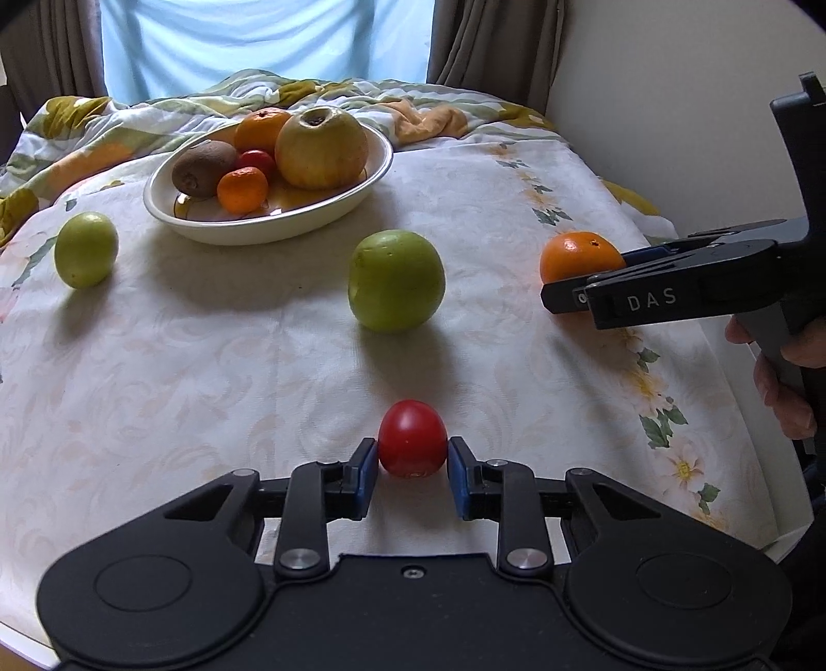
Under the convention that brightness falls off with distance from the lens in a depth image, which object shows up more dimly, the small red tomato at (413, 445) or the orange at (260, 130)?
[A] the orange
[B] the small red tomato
A

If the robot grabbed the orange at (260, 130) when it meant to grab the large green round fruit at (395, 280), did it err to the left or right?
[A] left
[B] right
A

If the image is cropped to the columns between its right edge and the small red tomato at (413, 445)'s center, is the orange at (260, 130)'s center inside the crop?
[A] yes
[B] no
B

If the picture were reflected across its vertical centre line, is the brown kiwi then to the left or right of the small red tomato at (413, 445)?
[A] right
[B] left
A

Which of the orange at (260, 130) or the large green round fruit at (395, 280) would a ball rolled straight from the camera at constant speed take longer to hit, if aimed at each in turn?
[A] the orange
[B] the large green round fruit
A

